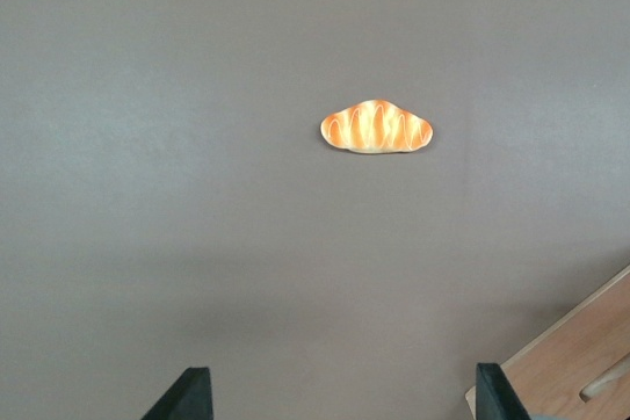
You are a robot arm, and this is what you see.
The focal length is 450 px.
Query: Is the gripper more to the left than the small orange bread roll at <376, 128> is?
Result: Yes
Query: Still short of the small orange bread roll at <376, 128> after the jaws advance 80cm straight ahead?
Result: No
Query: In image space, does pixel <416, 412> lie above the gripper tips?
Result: No
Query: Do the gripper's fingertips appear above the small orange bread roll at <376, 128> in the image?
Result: No
